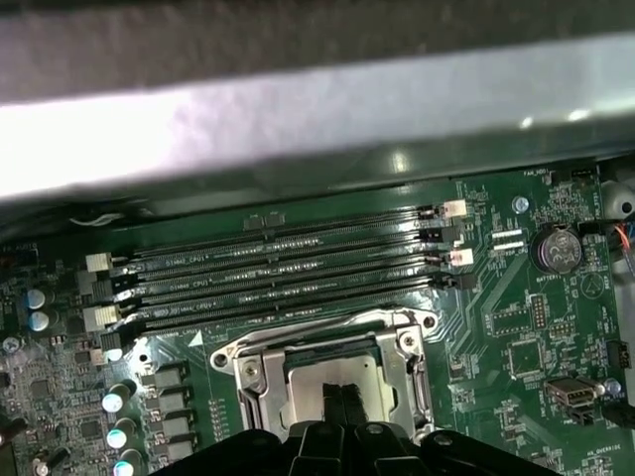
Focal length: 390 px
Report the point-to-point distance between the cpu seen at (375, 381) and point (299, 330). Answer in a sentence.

A straight line from the cpu seen at (375, 381) to point (299, 330) would be 4.0 cm long.

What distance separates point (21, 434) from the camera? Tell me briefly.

The camera sees point (21, 434) at a depth of 16.2 cm.

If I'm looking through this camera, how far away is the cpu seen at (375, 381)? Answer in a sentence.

The estimated depth of the cpu seen at (375, 381) from the camera is 17.0 cm.

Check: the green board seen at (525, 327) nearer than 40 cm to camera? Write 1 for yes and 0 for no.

1

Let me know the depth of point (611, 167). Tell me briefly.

The depth of point (611, 167) is 17.8 cm.

